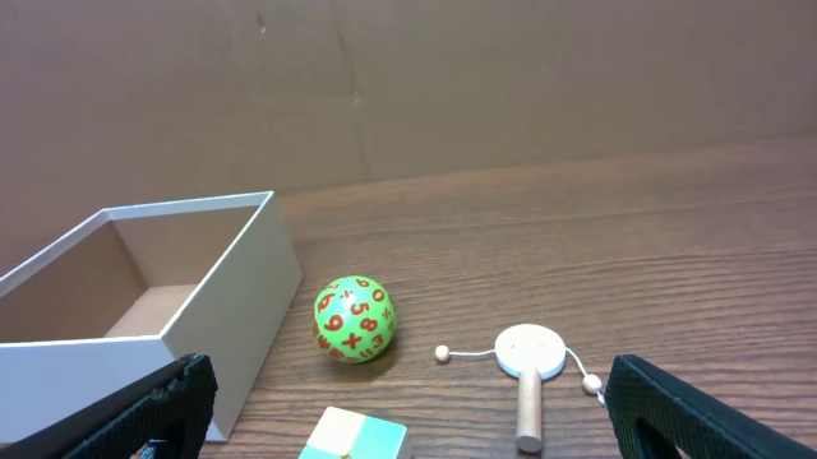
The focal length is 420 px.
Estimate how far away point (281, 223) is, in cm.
39.6
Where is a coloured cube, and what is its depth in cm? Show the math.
Pixel: (354, 437)
Opposite edges: (312, 432), (406, 432)
Apparent span = 406 − 312 = 94 px
True span ≈ 5.3 cm
Depth = focal length × true span / apparent span = 420 × 5.3 / 94 = 23.7 cm
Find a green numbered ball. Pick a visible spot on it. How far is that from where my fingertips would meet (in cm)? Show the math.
Where the fingertips would meet: pixel (404, 379), depth ≈ 9.5 cm
Green numbered ball: pixel (354, 320), depth ≈ 29.5 cm
Ahead = object depth − fingertip depth = 29.5 − 9.5 = 20.0 cm
Right of the fingertips ≈ -3.6 cm
Down from the fingertips ≈ 3.1 cm
Distance = √(ahead² + right² + down²) = √(20.0² + (-3.6)² + 3.1²) = 20.6 cm
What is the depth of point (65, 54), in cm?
55.3
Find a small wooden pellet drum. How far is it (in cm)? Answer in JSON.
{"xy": [531, 366], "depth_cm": 28.9}
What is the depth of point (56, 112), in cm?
59.8
